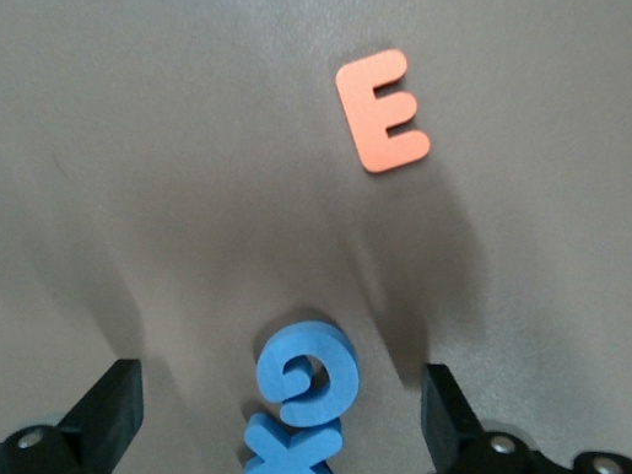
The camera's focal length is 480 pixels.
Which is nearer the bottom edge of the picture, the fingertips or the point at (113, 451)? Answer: the point at (113, 451)
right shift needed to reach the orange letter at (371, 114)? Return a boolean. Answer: true
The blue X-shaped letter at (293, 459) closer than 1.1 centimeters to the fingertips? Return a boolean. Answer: false
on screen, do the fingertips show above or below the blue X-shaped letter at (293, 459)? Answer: above
